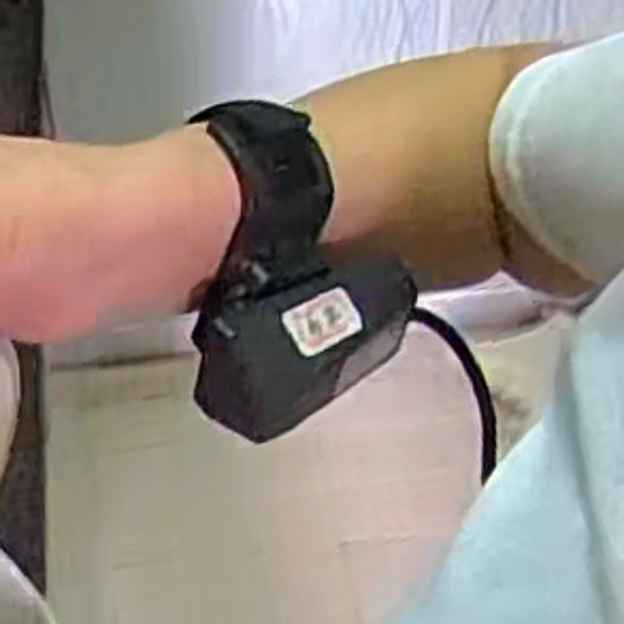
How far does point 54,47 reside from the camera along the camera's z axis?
4.417 feet

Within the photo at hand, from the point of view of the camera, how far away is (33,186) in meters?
0.306

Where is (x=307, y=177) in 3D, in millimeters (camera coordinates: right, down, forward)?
(-1, -40, 378)

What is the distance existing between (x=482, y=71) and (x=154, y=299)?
143 millimetres

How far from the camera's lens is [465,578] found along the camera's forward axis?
0.313m

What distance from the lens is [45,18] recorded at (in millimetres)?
1297

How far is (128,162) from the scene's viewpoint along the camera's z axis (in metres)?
0.335

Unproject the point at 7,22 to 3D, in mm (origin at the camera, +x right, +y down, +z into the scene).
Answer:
(-314, -298, 1268)

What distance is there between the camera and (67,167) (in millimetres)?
321

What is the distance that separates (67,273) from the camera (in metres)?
0.319

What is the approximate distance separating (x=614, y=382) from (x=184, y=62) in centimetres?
122.1

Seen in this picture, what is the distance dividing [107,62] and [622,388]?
118.9cm

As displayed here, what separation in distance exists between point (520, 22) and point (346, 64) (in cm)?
21.1

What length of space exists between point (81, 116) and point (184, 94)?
0.129 meters

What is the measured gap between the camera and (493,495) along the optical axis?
0.330m

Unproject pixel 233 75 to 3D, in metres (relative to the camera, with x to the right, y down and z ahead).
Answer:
(-0.093, -0.280, 1.486)

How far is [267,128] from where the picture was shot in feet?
1.210
